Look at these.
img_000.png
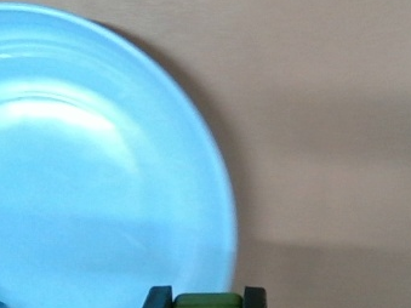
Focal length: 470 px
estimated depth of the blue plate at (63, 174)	24 centimetres
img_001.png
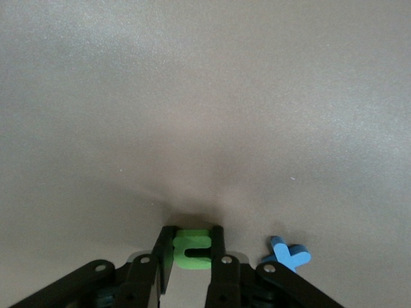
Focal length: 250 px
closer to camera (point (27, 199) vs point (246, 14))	point (246, 14)
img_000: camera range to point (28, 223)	24 centimetres
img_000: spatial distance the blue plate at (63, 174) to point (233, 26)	11 centimetres
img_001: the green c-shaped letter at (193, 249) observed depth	16 centimetres
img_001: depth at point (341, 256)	16 centimetres
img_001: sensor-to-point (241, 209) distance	15 centimetres
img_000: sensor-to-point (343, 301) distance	23 centimetres
